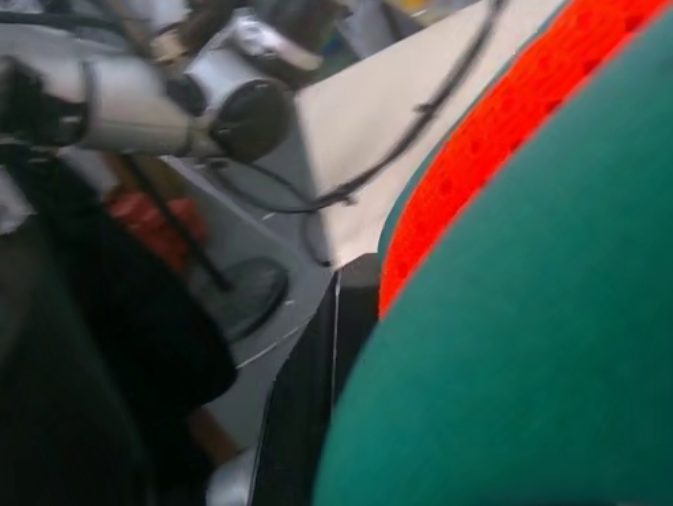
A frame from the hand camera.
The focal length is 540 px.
i need the depth for the spot at pixel (337, 359)
A rough figure will do. 69 mm
depth of the spot at pixel (197, 157)
A rough figure will do. 402 mm
40 mm — is the spot at pixel (380, 460) closer than that to the camera? no
Depth of the spot at pixel (241, 121) minus depth of the spot at pixel (505, 289)? A rough figure will do. 342 mm
